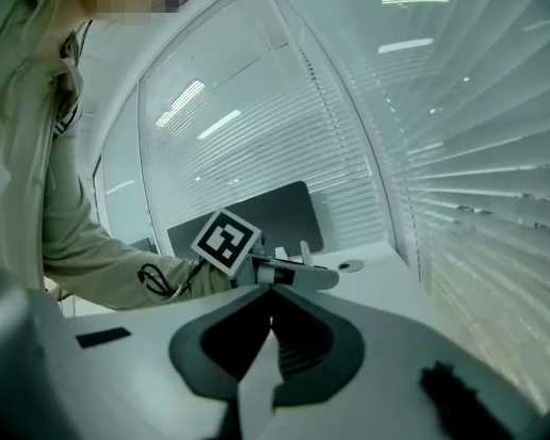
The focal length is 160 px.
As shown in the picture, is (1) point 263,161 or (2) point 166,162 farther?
(2) point 166,162

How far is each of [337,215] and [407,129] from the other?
0.34 meters

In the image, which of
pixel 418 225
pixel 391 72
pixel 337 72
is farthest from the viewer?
pixel 337 72

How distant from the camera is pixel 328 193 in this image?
53.2 cm

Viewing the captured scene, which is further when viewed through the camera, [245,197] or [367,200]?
[245,197]

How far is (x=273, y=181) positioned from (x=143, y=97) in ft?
4.56

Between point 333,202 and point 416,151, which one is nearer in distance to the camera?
point 416,151

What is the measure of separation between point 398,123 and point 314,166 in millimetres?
298

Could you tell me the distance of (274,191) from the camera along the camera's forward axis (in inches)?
21.84

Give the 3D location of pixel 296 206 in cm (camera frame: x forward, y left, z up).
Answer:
(53.3, -7.3, 4.6)

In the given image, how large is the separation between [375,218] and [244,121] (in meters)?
0.63

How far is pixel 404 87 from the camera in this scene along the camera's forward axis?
7.00 inches

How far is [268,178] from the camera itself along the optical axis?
60.0 cm

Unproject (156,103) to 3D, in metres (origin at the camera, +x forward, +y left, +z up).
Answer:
(0.799, 0.841, 0.796)

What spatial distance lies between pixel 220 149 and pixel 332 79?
538mm

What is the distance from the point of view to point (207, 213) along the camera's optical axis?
0.74m

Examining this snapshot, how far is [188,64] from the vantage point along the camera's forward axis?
2.151 feet

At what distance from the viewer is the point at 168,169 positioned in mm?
804

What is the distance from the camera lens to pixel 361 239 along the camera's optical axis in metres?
0.52

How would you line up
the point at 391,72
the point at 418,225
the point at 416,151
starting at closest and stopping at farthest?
the point at 391,72 → the point at 416,151 → the point at 418,225

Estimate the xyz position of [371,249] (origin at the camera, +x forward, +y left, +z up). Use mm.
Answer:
(457, -297, -97)

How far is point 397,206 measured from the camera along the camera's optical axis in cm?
43.1

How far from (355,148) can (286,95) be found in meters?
0.34
